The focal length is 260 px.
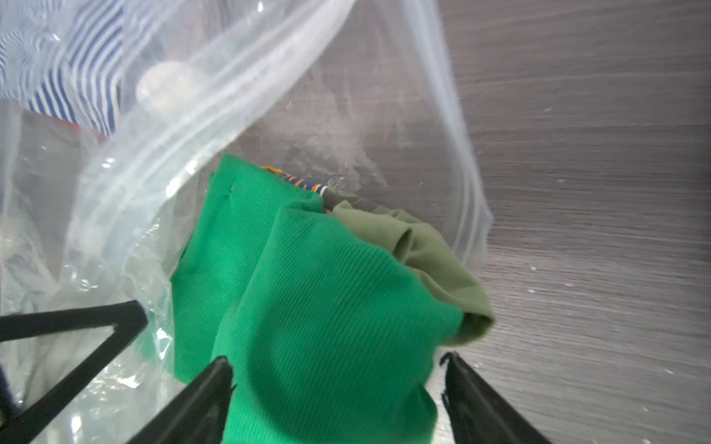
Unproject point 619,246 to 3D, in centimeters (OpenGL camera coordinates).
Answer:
(16.3, -1.4, -16.5)

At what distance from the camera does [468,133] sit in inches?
7.46

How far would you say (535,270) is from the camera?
0.175 metres

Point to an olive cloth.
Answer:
(426,247)

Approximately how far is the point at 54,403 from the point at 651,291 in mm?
322

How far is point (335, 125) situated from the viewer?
0.216m

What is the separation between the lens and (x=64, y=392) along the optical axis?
0.118 meters

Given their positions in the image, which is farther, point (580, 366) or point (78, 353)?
point (580, 366)

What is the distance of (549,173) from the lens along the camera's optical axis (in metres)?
0.176

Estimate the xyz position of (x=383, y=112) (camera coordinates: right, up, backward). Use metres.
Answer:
(0.022, 0.081, -0.206)

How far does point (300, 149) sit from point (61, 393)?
7.59 inches

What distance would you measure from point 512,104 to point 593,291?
0.125 m

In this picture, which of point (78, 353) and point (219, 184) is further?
point (219, 184)

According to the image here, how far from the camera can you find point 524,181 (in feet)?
0.588

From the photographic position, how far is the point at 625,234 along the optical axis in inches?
6.46

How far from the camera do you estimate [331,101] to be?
21.8 cm

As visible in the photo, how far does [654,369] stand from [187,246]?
0.313 metres
